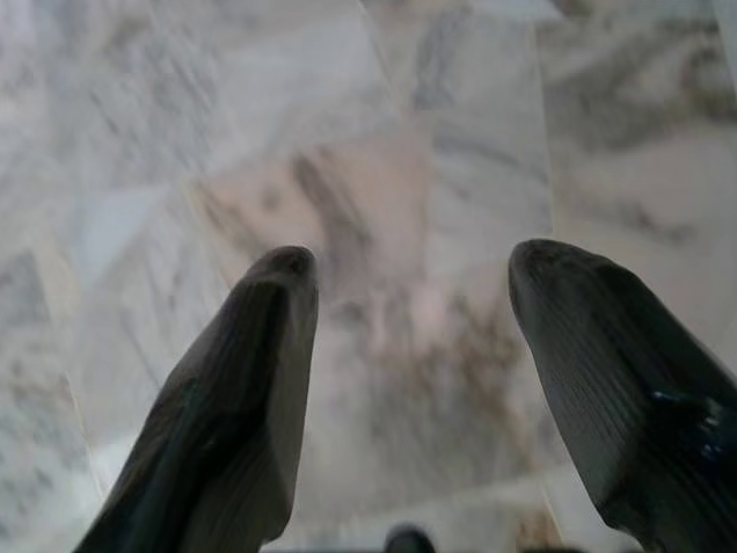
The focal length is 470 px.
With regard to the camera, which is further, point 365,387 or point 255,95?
point 255,95

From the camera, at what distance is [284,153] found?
2.911 feet

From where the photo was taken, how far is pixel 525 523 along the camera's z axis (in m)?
0.647

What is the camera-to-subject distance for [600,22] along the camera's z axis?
35.12 inches

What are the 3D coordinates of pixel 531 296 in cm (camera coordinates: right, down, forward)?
(3.0, 0.4, 8.8)

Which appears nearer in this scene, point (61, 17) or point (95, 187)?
point (95, 187)

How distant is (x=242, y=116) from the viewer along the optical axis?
0.931 m

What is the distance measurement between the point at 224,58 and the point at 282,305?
42.07 inches

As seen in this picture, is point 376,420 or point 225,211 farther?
point 225,211

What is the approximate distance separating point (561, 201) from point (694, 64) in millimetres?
365

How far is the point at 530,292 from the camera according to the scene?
89 millimetres

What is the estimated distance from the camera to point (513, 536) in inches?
25.36

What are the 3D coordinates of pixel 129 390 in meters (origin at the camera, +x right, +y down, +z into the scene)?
(-0.401, 0.190, 0.789)

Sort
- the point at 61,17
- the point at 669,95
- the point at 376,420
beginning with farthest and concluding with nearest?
the point at 61,17 > the point at 669,95 > the point at 376,420

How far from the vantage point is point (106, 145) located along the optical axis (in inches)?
37.87

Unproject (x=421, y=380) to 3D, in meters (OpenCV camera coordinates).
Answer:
(0.080, 0.159, 0.723)

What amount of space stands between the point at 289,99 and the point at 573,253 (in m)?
0.932

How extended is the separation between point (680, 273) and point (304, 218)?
25.88 inches

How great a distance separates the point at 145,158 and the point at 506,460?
0.853m

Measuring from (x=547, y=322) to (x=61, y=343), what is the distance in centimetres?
96.0

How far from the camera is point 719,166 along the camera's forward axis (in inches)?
32.66

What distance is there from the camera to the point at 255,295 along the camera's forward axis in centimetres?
7.0

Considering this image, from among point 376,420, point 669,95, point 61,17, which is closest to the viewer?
point 376,420
